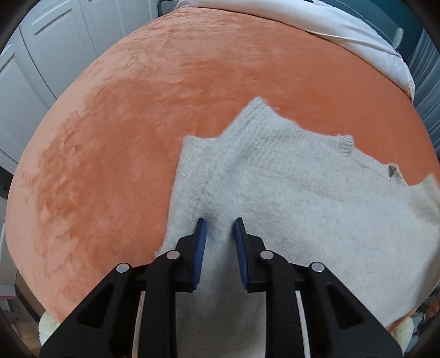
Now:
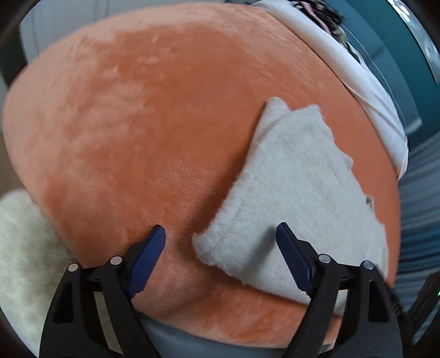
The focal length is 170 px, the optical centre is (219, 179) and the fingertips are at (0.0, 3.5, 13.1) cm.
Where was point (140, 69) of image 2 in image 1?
[58, 197]
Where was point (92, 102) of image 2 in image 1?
[45, 248]
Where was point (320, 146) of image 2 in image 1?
[273, 173]
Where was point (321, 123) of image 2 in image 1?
[271, 124]
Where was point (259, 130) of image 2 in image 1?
[172, 206]
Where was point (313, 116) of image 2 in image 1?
[252, 124]
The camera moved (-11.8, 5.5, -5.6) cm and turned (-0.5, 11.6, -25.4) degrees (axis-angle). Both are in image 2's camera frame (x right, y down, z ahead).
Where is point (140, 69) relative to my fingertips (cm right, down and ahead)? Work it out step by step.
In image 1: (58, 197)
Lens distortion: too large to triangulate
Depth by eye ≈ 14.9 cm
Right of the camera ≈ -9.0 cm
Down from the camera ≈ -12.6 cm
From the fingertips = (right, down, depth) − fingertips = (-9.0, -12.6, 14.9) − (0.0, 3.5, 13.1) = (-9.0, -16.1, 1.8) cm
Between the fingers? no
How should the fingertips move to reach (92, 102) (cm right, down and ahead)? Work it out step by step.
In image 1: (45, 248)
Lens distortion: too large to triangulate
Depth by eye ≈ 11.6 cm
Right of the camera ≈ -12.1 cm
Down from the camera ≈ -7.3 cm
From the fingertips = (right, down, depth) − fingertips = (-12.1, -7.3, 11.6) − (0.0, 3.5, 13.1) = (-12.1, -10.8, -1.5) cm
Between the fingers? no
